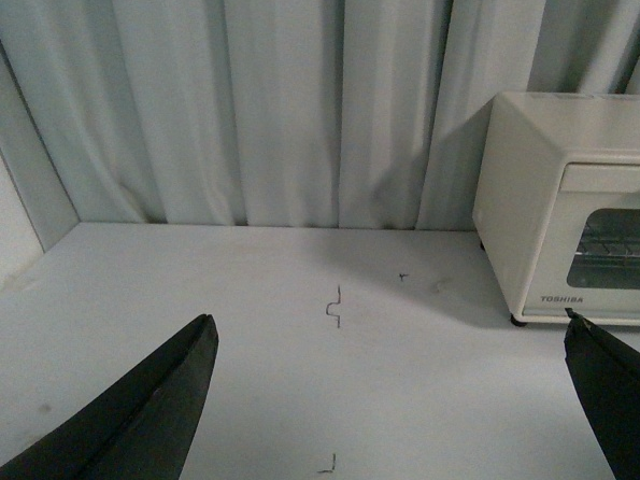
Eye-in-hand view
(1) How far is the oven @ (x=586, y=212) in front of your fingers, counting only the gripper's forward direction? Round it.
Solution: The oven @ (x=586, y=212): 24cm.
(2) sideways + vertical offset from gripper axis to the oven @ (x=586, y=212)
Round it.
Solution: Go 20cm right and 10cm down.
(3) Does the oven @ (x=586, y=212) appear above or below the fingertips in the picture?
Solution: The oven @ (x=586, y=212) appears above the fingertips in the picture.
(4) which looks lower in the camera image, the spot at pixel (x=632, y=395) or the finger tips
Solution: In the camera image, the spot at pixel (x=632, y=395) appears lower than the finger tips.
